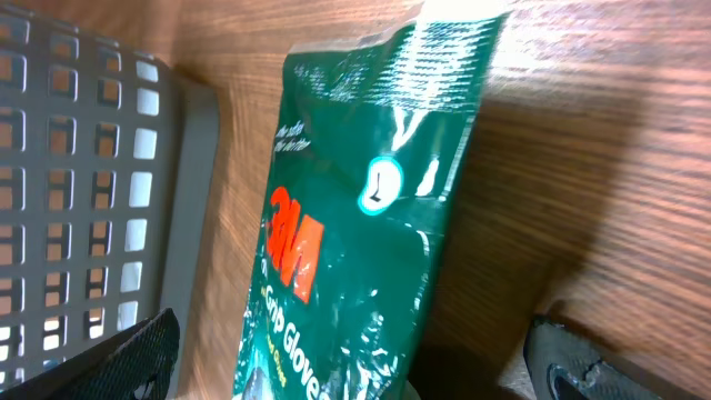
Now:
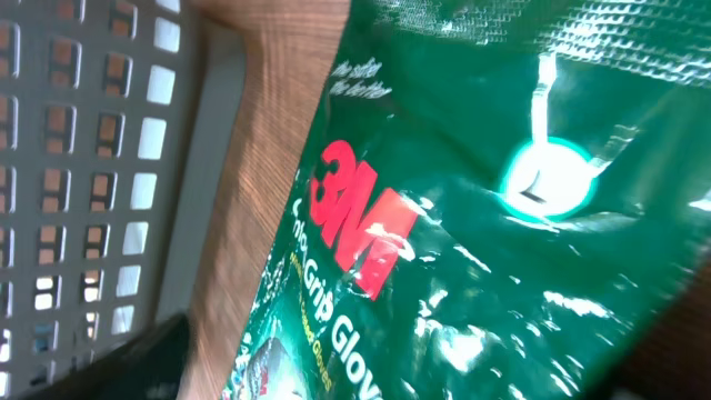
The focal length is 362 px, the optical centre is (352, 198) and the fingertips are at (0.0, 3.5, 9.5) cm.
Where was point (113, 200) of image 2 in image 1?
[110, 245]
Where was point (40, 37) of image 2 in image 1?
[41, 118]
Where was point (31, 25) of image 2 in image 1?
[34, 109]
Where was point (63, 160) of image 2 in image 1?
[65, 215]
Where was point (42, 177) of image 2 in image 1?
[47, 230]
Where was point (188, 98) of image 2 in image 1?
[170, 149]
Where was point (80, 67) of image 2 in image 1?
[75, 137]
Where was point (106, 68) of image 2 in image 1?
[97, 135]
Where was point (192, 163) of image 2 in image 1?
[178, 206]
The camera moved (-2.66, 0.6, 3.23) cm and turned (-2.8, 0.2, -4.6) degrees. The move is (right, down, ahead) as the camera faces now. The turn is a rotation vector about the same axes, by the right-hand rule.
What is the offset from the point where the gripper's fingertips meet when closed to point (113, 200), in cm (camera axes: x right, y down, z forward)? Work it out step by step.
Same point in image 1: (110, 245)
Lens distortion: small
Without the rotation = (110, 245) rotated by (2.8, -0.2, 4.6) degrees = (107, 208)
Parallax in y = 208 − 200 = 8 px, too small to triangulate
Estimated depth ≈ 22.5 cm
Right of the camera = (x − centre x) × depth / focal length = (113 − 352) × 22.5 / 362 = -14.9 cm
Down from the camera = (y − centre y) × depth / focal length = (200 − 198) × 22.5 / 362 = 0.1 cm
Offset = (right, down, depth) − fingertips = (-14.9, 0.1, 22.5) − (0.0, 3.5, 9.5) = (-14.9, -3.4, 13.0) cm
Between the fingers? no
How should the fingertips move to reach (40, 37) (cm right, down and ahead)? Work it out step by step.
Same point in image 1: (41, 118)
Lens distortion: small
Without the rotation = (41, 118) rotated by (2.8, -0.2, 4.6) degrees = (43, 74)
Parallax in y = 74 − 37 = 37 px
Pixels from centre = 74 − 198 = -124 px
Depth = (focal length × move down − pixels from centre × move ahead) / parallax = (362 × 0.6 − (-124) × 3.23) / 37 = (217.2 − (-400.52)) / 37 = 617.72 / 37 = 16.7 cm
Right of the camera ≈ -14.6 cm
Down from the camera ≈ -7.5 cm
Offset = (right, down, depth) − fingertips = (-14.6, -7.5, 16.7) − (0.0, 3.5, 9.5) = (-14.6, -11.0, 7.2) cm
Between the fingers? no
